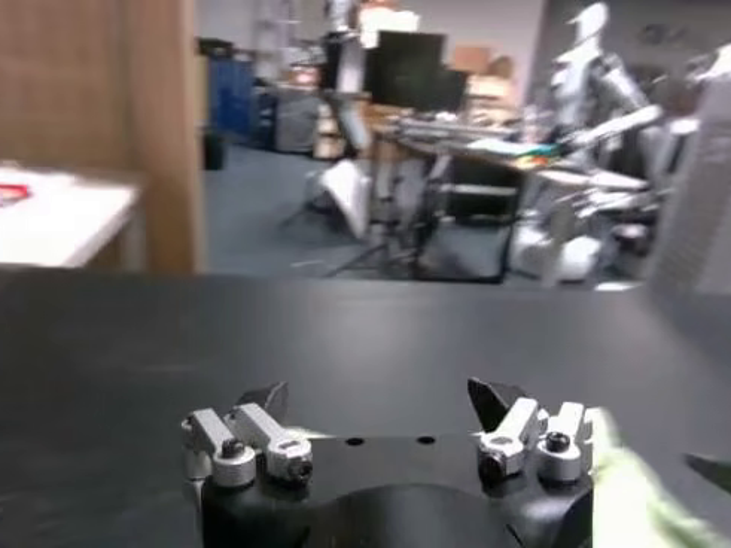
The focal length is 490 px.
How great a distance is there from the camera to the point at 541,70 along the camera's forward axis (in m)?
7.785

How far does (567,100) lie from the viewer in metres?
2.695

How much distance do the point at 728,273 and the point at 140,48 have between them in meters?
1.539

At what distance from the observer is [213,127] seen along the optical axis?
7.498 meters

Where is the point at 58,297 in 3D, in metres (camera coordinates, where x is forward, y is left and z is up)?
(0.517, 0.329, -0.025)

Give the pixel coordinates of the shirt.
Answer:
(629, 498)

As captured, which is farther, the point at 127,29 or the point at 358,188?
the point at 358,188

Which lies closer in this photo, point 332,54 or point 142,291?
point 142,291

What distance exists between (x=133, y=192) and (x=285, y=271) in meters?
1.754

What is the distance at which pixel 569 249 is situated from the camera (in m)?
2.873

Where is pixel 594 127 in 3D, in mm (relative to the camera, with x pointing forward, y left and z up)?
(2717, -1274, 815)

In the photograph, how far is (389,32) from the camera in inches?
83.66

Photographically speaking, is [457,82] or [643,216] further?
[457,82]

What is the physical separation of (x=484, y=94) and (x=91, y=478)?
7.321 meters

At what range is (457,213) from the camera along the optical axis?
13.553 feet

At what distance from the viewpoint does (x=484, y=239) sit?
12.071 feet

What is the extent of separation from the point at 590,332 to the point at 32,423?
21.74 inches

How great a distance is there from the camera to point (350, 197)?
131.23 inches
